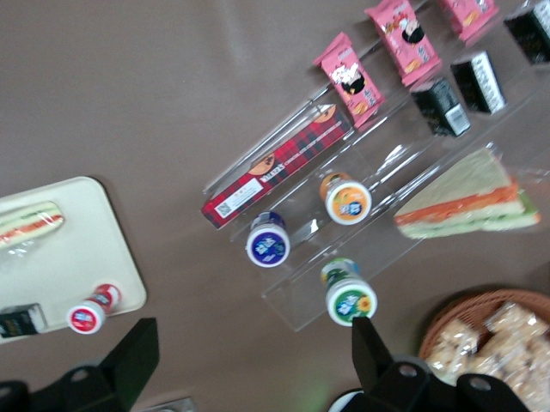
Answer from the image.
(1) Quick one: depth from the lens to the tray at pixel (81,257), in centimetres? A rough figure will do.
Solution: Approximately 61 centimetres
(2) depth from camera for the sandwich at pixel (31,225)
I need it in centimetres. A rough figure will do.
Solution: Approximately 56 centimetres
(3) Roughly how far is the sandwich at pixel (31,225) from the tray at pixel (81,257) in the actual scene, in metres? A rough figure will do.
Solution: Approximately 0.10 metres
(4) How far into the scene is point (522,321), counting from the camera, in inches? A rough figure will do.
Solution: Approximately 24 inches
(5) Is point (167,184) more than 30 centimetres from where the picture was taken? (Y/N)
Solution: Y
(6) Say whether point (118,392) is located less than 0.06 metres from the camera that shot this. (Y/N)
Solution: N
